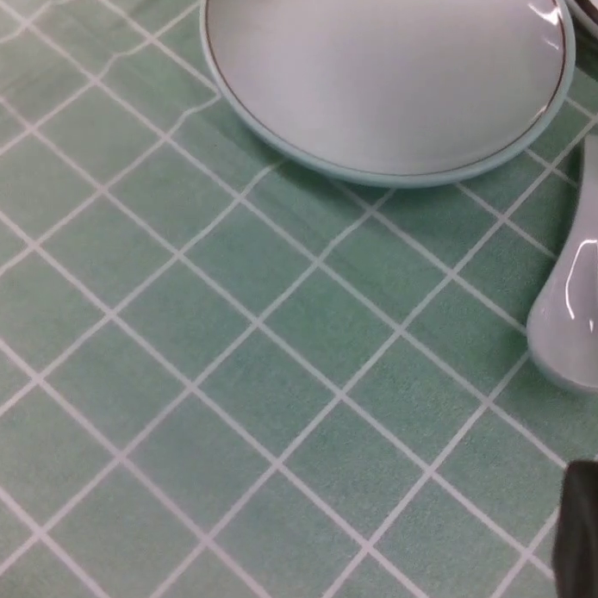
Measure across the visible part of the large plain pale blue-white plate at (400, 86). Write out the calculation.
Real size ≈ 16.5 cm
Edge pixels: (220, 88), (568, 88)
Size in pixels = 568 - 220 = 348 px
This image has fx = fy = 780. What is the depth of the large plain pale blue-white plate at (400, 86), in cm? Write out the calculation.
Distance = focal length * real size / size in pixels = 780 * 16.5 / 348 = 37.0 cm
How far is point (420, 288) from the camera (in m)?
0.351
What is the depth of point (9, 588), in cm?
28.8
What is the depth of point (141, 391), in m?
0.321
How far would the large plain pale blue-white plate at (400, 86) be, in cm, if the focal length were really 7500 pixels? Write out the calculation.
Distance = focal length * real size / size in pixels = 7500 * 16.5 / 348 = 355.6 cm
